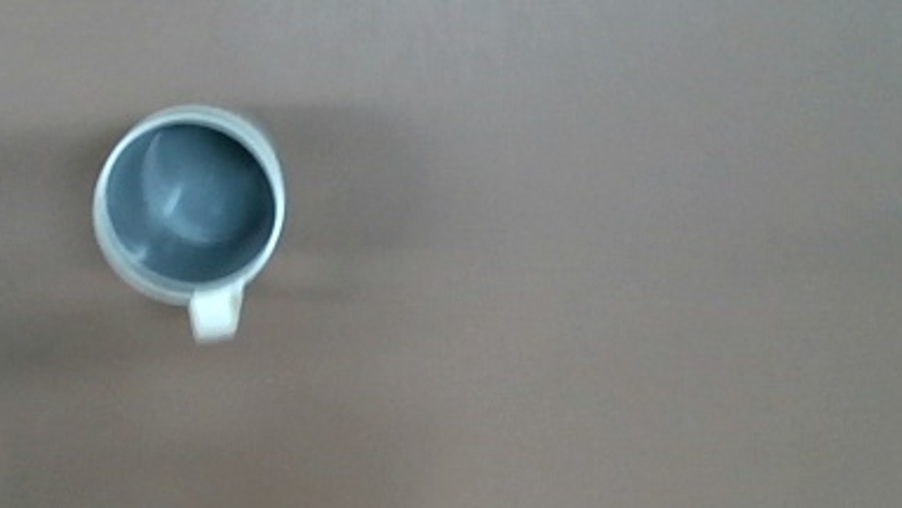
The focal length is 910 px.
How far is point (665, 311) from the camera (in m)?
0.508
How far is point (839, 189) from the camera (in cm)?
49.7
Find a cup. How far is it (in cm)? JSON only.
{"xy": [191, 208], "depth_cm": 48.9}
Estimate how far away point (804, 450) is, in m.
0.524
